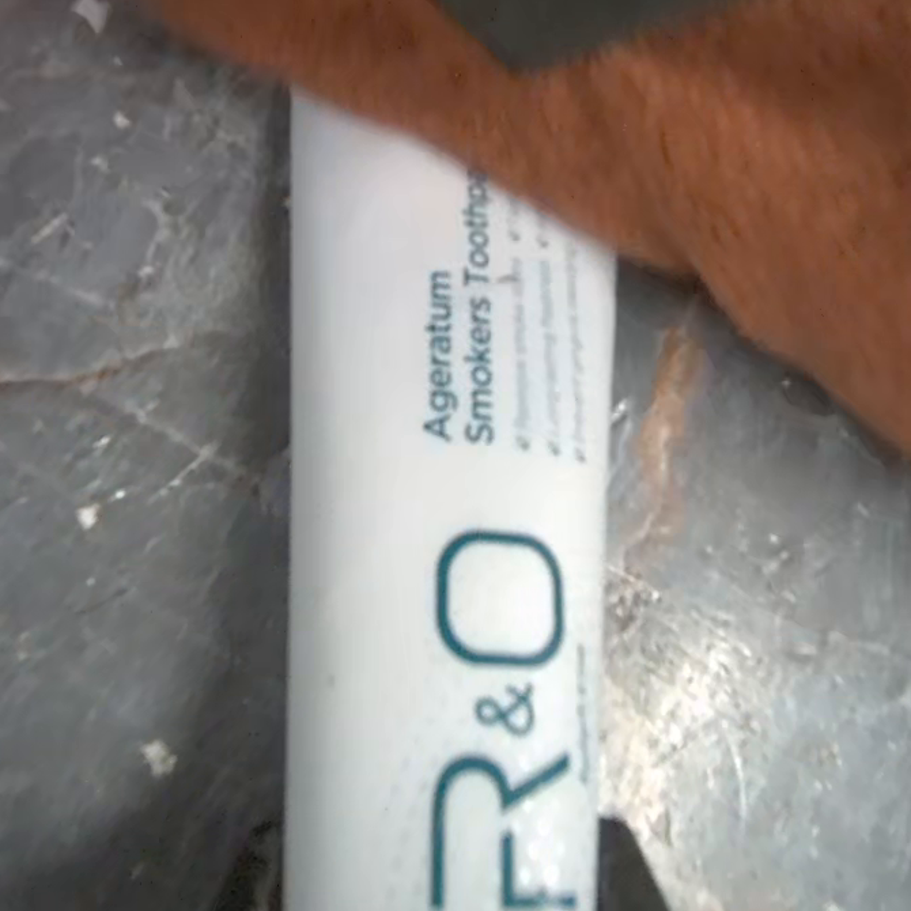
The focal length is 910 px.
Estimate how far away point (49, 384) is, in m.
0.10
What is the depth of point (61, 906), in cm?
9.3
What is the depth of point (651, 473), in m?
0.12
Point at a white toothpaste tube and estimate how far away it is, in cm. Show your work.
Location: (454, 297)
Endpoints: (290, 620), (601, 626)
Size in pixels = sqrt((601 - 290)^2 + (626 - 620)^2) = 311 px
Actual size: about 2.9 cm
Distance from the camera = focal length * actual size / size in pixels = 910 * 2.9 / 311 = 8.5 cm
